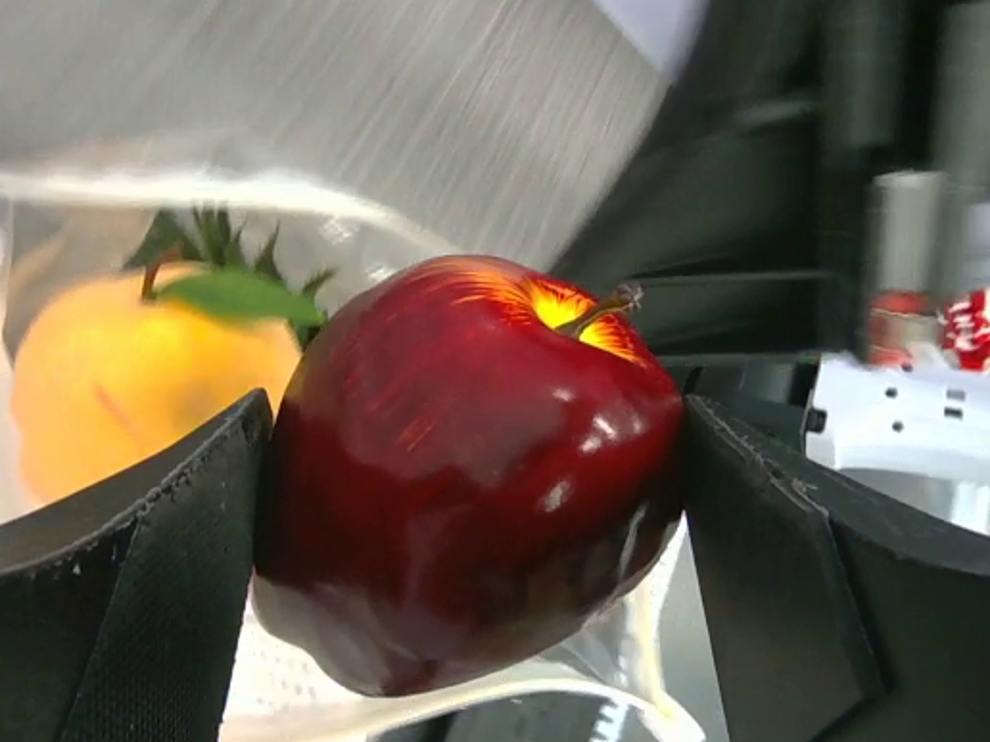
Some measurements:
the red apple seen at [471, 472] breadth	0.073 m
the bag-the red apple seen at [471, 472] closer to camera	the red apple
